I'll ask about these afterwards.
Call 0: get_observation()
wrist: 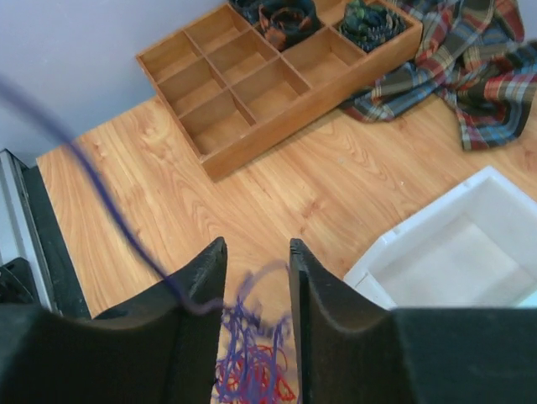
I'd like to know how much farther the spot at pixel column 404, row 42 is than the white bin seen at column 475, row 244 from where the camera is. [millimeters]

About 81 millimetres.

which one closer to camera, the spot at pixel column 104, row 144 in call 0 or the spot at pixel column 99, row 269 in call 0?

The spot at pixel column 99, row 269 in call 0.

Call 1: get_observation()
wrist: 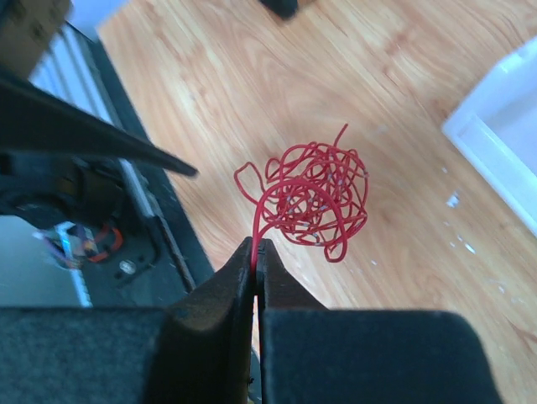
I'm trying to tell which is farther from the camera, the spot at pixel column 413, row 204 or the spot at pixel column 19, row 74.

The spot at pixel column 413, row 204.

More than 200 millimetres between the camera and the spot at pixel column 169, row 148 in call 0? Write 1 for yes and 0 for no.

1

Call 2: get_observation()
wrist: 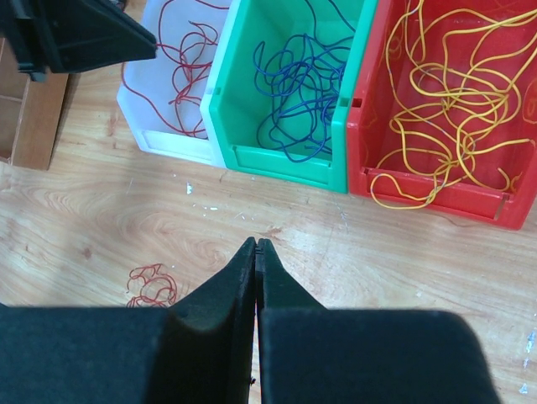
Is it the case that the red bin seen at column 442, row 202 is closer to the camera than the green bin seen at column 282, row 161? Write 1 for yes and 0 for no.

1

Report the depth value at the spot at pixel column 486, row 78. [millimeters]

About 279 millimetres.

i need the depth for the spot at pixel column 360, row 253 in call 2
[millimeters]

About 308 millimetres.

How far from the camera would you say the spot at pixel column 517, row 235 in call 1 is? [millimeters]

About 285 millimetres.

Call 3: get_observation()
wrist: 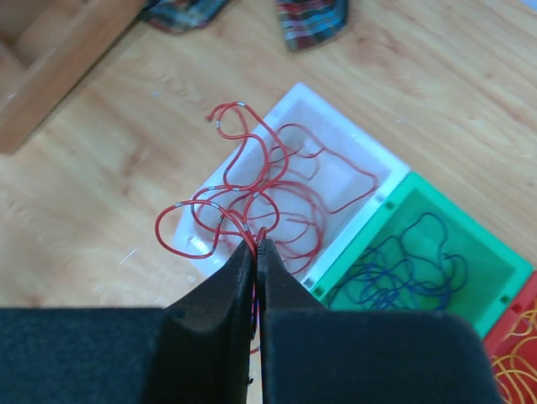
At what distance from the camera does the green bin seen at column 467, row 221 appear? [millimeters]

About 282 millimetres.

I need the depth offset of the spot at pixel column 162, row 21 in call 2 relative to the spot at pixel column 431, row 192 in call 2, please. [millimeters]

About 130 millimetres.

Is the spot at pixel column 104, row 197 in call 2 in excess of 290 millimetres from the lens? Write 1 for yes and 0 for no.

1

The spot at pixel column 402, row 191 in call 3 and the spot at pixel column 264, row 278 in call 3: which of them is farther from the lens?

The spot at pixel column 402, row 191 in call 3.

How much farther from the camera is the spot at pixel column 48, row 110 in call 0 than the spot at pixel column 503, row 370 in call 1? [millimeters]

292 millimetres.

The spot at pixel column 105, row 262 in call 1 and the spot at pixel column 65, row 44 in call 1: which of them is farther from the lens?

The spot at pixel column 65, row 44 in call 1.

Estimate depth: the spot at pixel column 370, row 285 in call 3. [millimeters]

About 350 millimetres.

